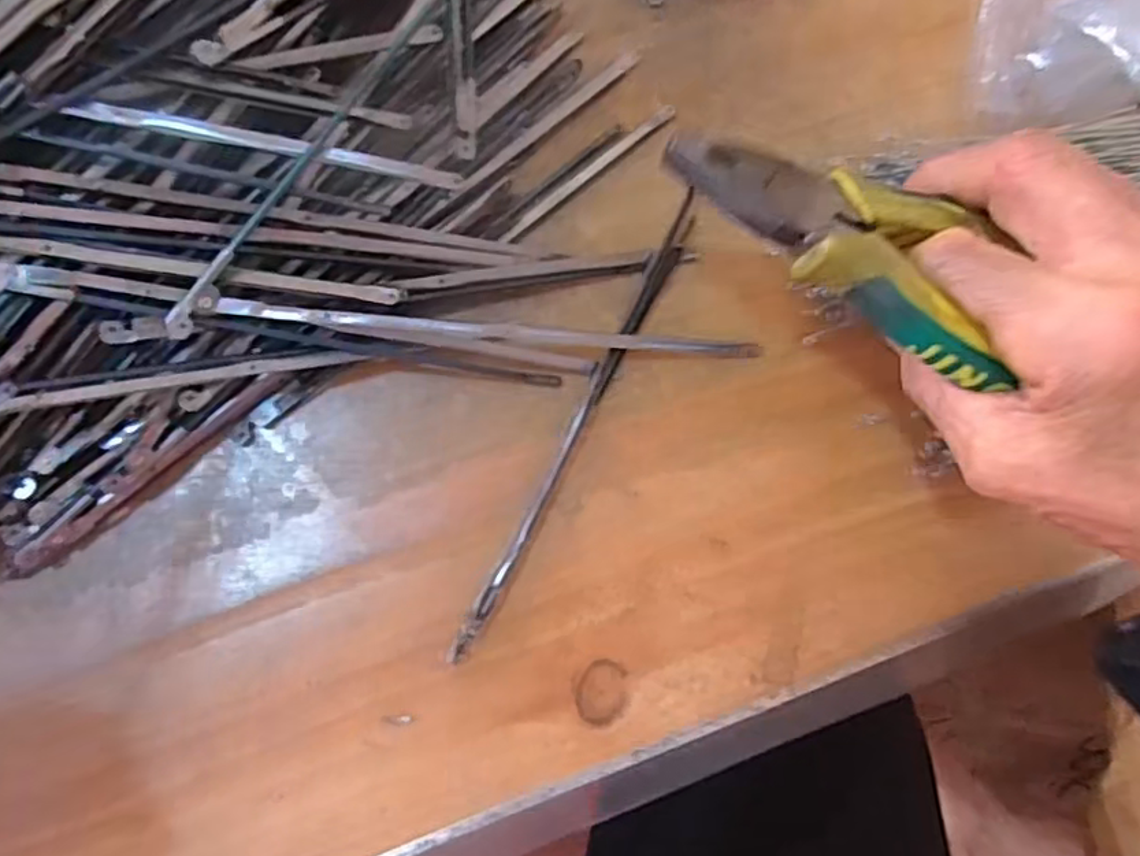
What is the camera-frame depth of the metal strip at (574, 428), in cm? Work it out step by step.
Edges: (693, 202), (452, 663)
Real span across the view ≈ 17.4 cm
Span in the image = √((693 - 452)² + (663 - 202)²) = 520 px
Focal length ≈ 790 px
Distance from the camera = focal length · real span / span in the image = 790 · 17.4 / 520 = 26.4 cm
